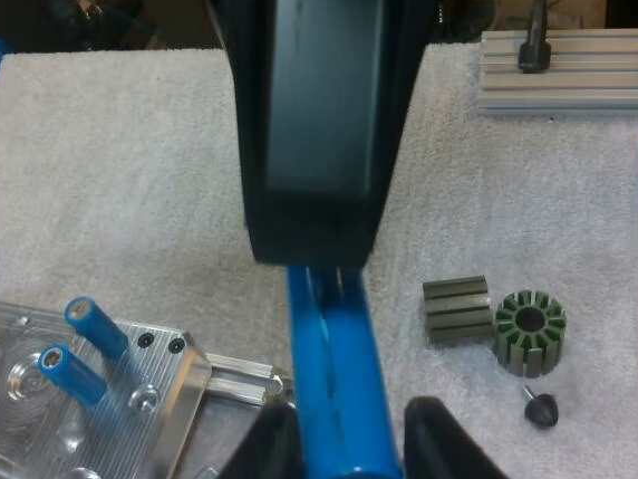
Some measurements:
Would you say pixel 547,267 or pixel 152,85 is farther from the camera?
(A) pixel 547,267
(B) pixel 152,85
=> (B)
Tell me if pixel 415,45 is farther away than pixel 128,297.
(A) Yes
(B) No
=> (B)
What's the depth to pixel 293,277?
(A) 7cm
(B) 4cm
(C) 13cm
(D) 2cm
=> (C)
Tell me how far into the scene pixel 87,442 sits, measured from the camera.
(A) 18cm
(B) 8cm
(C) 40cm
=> (C)
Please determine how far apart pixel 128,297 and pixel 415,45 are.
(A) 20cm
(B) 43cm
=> (B)
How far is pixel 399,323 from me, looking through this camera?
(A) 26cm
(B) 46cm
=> (B)
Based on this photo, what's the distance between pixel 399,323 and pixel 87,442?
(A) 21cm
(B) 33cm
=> (A)
